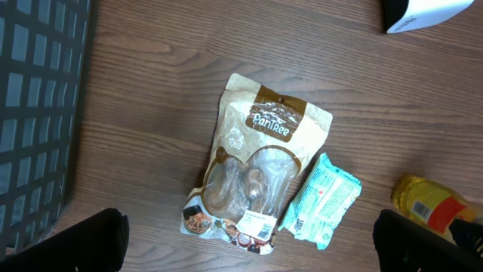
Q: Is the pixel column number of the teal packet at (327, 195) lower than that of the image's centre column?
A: No.
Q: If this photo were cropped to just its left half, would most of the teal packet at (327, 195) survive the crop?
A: No.
